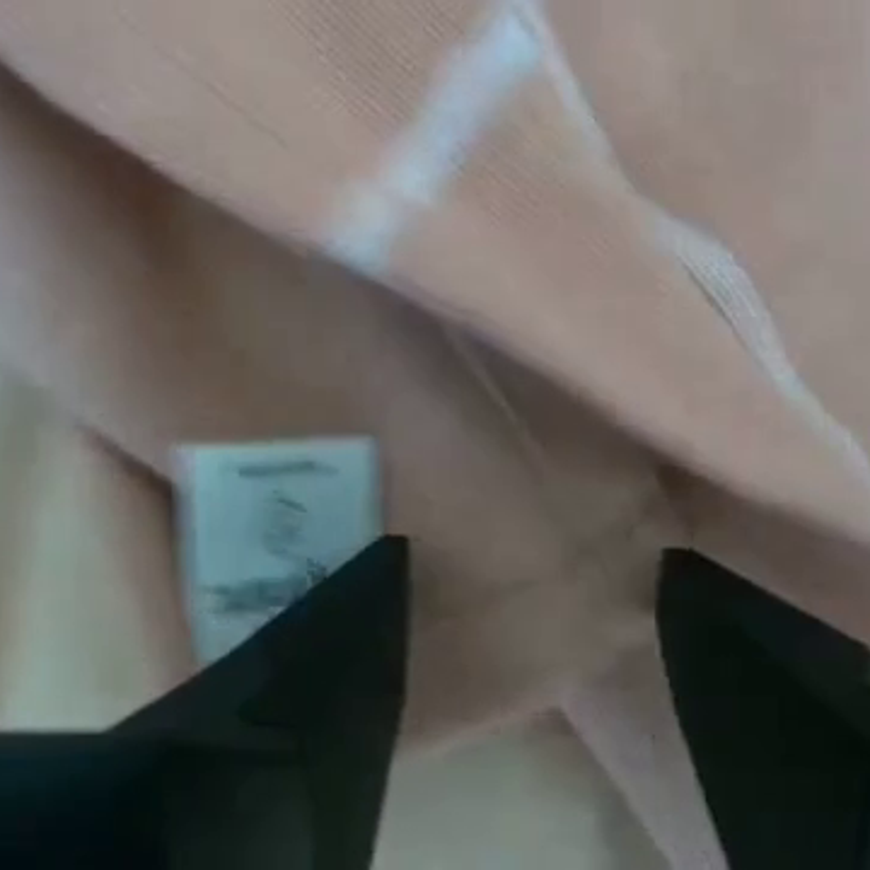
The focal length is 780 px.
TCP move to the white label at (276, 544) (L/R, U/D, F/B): Left: 3.5 cm; up: 0.6 cm; back: 0.3 cm.
